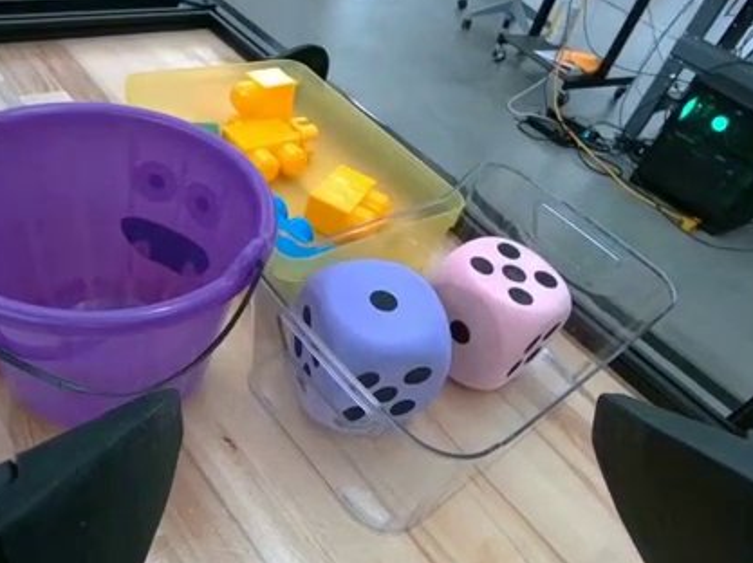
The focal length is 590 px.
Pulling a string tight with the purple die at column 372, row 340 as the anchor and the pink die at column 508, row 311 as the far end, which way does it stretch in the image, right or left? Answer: right
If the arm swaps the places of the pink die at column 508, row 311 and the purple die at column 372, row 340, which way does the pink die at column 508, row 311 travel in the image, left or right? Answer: left
